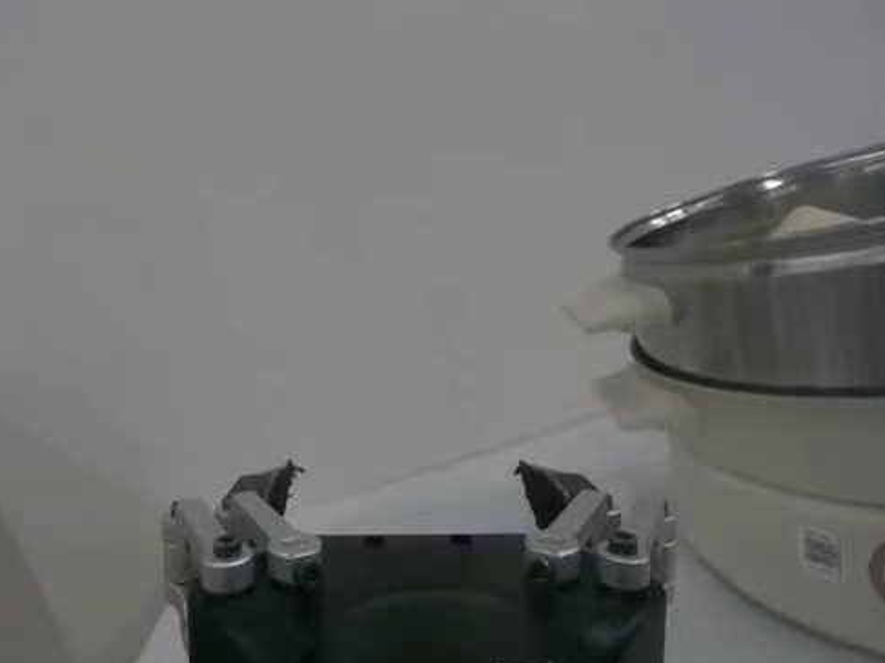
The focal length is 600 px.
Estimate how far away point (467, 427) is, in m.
0.688
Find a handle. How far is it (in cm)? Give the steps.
Pixel: (621, 306)
Edge pixels: (565, 304), (671, 304)
Span in the image = 671 - 565 = 106 px
True span: about 6.4 cm
Depth = focal length * true span / span in the image = 600 * 6.4 / 106 = 36.2 cm
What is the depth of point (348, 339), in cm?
66.2
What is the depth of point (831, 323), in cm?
25.4
